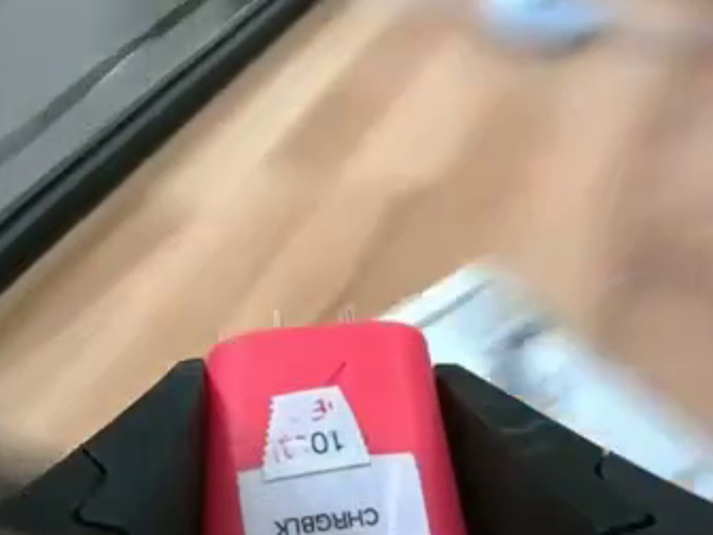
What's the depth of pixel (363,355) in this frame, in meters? Around 0.100 m.
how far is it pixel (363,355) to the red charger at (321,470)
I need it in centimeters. Around 1.9 cm.
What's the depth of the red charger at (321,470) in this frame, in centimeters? Around 8.7 cm.
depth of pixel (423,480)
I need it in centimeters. Around 8.7 cm.
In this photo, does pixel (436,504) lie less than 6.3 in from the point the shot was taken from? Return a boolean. True
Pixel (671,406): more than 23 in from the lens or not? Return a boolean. False
